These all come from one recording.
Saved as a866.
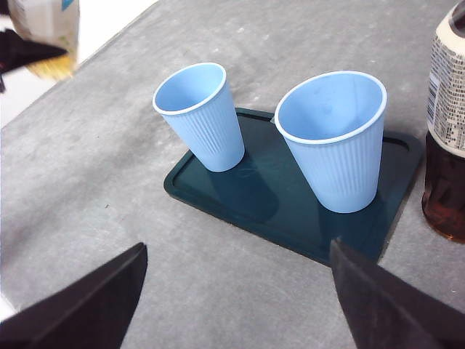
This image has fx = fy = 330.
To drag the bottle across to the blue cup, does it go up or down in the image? Up.
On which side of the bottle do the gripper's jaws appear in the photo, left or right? Left.
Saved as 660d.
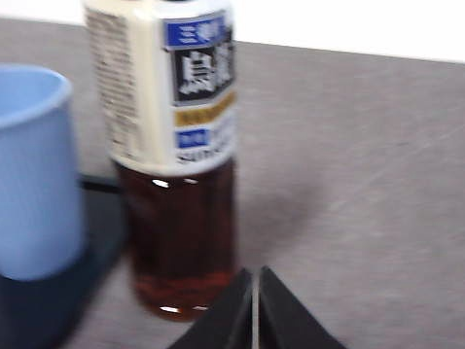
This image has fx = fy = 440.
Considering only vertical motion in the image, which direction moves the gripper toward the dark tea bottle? Up.
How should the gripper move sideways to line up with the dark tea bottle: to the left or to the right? Left.
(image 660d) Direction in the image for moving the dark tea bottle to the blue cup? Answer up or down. Down.
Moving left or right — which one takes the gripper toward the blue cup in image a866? Right.
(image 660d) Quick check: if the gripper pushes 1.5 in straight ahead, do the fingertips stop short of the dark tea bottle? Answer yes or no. Yes.
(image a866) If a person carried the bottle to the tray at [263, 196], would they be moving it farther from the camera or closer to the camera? Farther.
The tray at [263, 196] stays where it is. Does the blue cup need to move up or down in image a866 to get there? Down.
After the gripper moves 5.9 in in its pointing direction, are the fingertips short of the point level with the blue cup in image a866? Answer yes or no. Yes.
